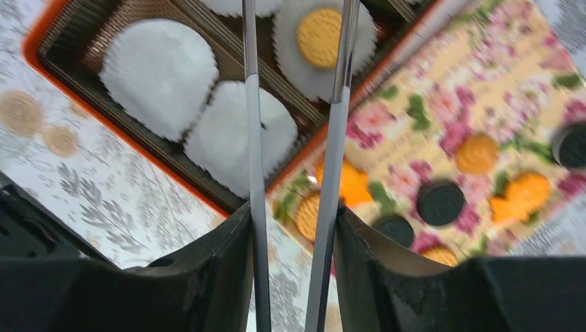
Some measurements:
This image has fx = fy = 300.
[request] After spinning the image half a turn, is the floral tray at (491, 81) on the right-hand side?
(a) yes
(b) no
[reply] b
[request] With a left-right mirroring error, which side of the gripper would the black cookie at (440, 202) show up on in the camera image, right or left?
(a) left
(b) right
[reply] a
[request] Stitching this image onto the left end of a panorama, would the black cookie sit nearer the stitch line than the far edge?
(a) no
(b) yes
[reply] b
